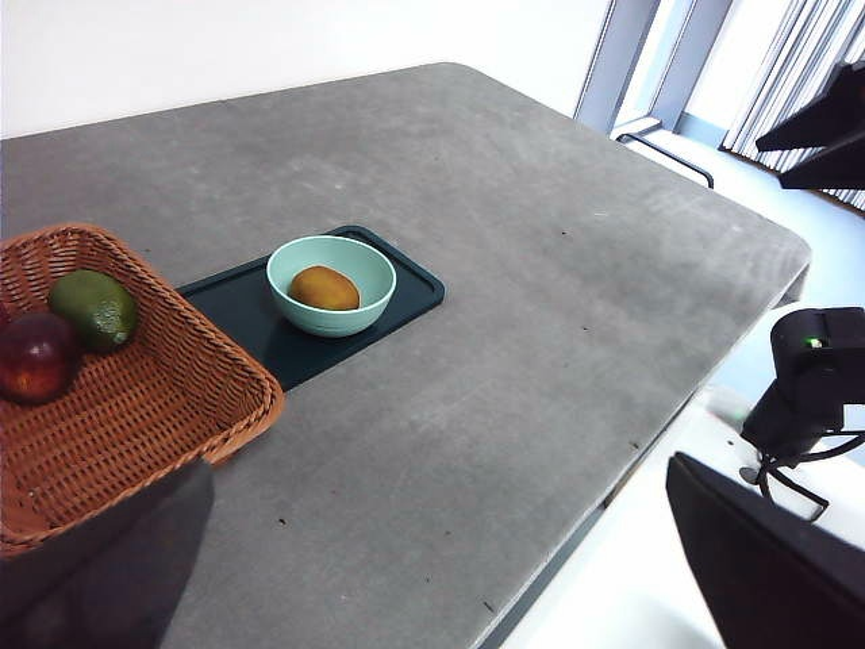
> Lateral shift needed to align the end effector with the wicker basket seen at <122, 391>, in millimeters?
For the wicker basket seen at <122, 391>: 255 mm to the left.
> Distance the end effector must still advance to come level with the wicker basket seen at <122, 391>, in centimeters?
33.5 cm or so.
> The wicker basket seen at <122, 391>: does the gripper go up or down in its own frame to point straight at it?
To aim directly at the wicker basket seen at <122, 391>, the end effector must shift, in its own frame, down.
